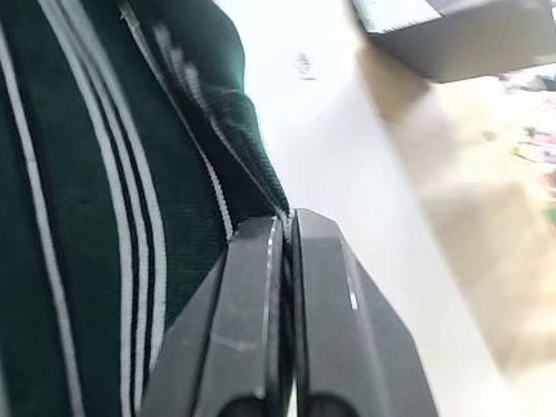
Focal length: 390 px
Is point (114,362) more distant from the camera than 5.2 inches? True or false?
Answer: False
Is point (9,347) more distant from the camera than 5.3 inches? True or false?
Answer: False
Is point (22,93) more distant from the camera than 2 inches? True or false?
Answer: True
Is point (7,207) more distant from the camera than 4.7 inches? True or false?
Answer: False
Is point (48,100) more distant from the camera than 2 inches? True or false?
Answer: True
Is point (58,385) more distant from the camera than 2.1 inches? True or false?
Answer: True
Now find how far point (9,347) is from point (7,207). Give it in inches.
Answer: 1
